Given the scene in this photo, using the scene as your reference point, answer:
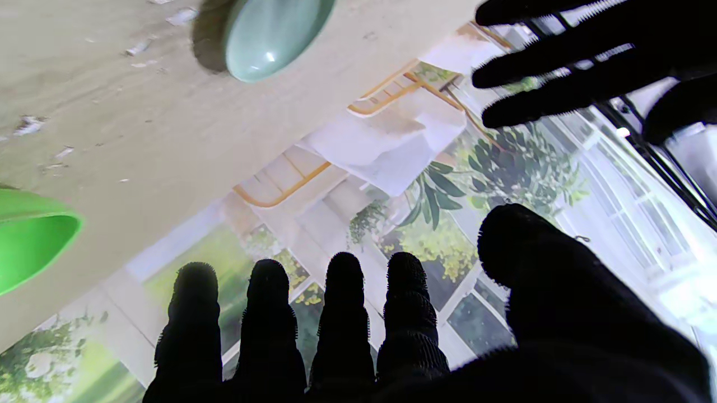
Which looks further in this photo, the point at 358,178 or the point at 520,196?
the point at 520,196

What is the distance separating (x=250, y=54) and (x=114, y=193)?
177mm

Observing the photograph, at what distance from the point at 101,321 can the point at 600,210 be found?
1.04 metres

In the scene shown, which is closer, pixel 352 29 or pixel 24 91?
pixel 24 91

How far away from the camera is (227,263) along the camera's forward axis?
0.53 meters

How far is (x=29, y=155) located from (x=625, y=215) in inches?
41.59

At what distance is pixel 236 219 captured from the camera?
1.809 feet

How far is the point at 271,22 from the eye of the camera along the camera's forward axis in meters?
0.22

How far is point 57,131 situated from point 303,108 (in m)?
0.30

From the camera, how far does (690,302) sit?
737 mm

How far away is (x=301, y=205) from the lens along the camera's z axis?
58.3 centimetres

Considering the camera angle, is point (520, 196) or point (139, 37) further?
point (520, 196)

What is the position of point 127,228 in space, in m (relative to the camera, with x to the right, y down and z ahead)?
(-0.255, 0.029, 0.354)

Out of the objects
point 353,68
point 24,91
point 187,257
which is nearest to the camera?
point 24,91

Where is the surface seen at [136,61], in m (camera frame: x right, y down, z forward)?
(-0.121, -0.081, 0.175)

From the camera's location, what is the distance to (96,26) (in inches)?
5.59

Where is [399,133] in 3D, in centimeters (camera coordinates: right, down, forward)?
(11.2, -14.9, 65.5)

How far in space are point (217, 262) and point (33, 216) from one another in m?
0.39

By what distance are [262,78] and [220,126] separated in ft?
0.30

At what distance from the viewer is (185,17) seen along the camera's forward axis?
17.3 centimetres

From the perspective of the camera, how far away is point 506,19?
0.601 ft

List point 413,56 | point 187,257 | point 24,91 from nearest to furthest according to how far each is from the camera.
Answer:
point 24,91 < point 187,257 < point 413,56

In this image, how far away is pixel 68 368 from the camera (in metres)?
0.43
